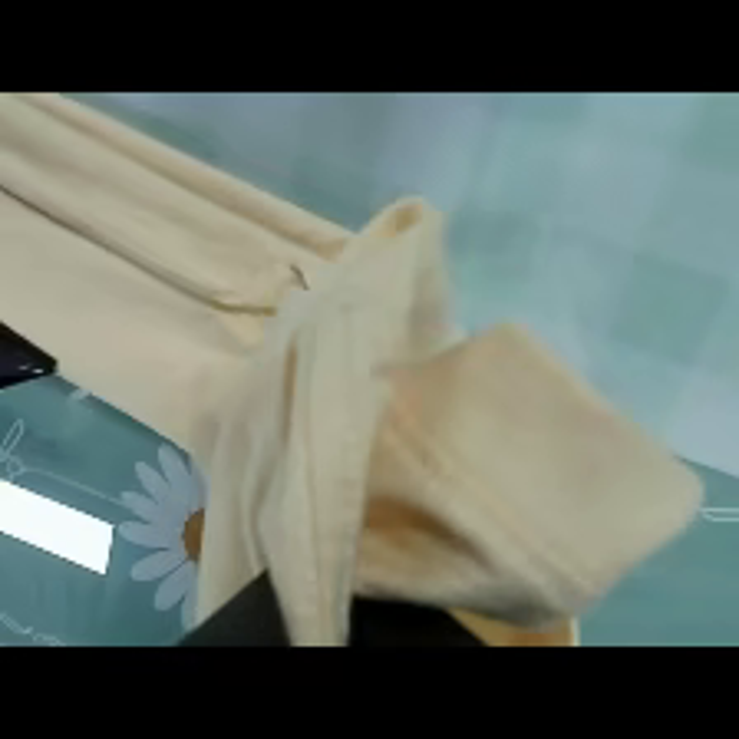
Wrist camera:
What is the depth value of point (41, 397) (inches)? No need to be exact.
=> approx. 17 in
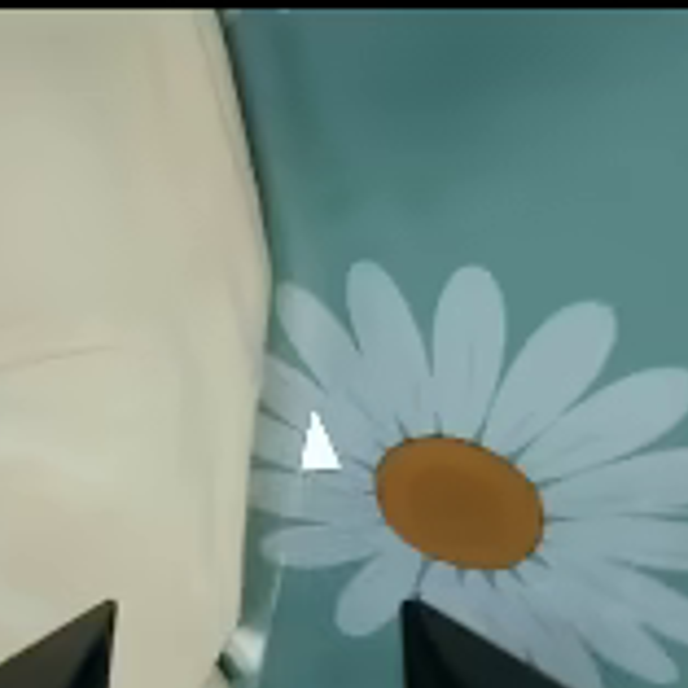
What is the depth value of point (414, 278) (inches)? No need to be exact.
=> approx. 9 in
